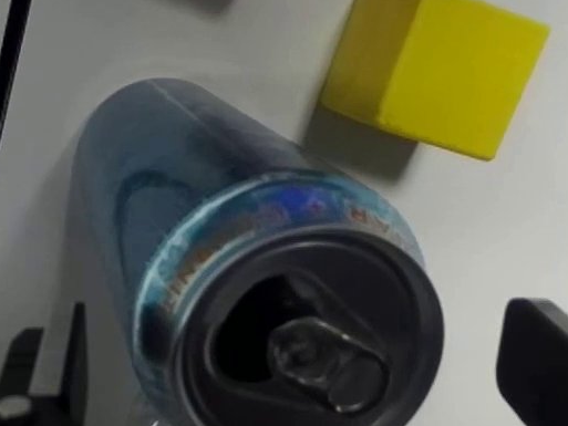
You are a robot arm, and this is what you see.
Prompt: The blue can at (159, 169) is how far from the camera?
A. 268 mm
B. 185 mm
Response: B.

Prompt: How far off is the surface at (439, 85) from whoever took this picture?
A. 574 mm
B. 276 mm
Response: B.

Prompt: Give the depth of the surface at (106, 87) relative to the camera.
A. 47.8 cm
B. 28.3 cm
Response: B.

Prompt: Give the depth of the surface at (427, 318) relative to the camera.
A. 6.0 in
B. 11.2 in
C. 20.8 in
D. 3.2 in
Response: A.

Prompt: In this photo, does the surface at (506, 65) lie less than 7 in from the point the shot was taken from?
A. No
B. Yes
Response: A.

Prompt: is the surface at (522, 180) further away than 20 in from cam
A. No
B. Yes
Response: A.

